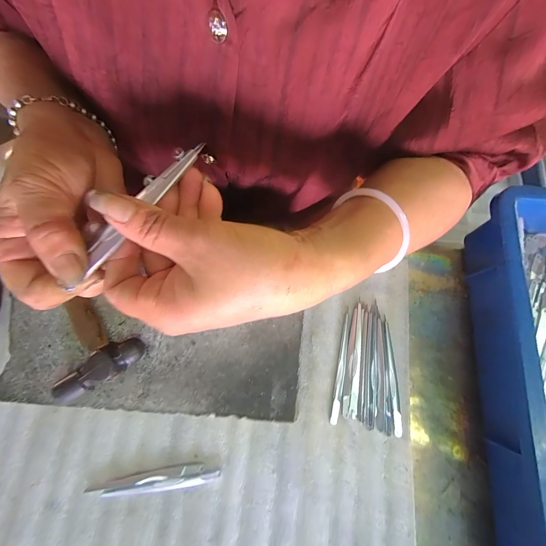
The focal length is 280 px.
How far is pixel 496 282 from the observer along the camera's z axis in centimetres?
23.9

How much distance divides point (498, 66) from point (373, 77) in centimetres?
7.0

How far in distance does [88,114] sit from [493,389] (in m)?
0.39

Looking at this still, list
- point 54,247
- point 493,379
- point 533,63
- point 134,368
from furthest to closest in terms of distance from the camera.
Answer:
point 493,379
point 134,368
point 533,63
point 54,247

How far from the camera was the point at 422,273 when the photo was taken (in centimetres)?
30.3

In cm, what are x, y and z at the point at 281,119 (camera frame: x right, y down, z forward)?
(0.6, -10.7, 19.6)

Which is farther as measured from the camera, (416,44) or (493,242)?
(493,242)

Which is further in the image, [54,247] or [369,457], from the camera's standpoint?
[369,457]

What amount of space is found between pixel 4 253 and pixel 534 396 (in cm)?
35.2

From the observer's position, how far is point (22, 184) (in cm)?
14.3

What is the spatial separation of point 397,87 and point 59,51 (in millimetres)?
219

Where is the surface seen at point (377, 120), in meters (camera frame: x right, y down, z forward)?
(0.078, -0.114, 0.210)

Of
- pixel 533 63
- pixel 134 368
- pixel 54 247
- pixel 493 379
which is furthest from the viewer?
pixel 493 379

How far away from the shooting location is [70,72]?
188mm

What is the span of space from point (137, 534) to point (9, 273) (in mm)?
240

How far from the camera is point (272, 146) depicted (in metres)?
0.21

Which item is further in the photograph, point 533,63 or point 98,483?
point 98,483

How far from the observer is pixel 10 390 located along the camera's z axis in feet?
0.70

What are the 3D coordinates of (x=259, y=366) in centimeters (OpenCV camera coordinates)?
(-1.0, 7.3, 22.1)

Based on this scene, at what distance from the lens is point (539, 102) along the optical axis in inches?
6.75

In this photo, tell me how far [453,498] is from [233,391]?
22.5 centimetres

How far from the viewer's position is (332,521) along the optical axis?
245 millimetres

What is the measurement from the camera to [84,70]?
18.3cm
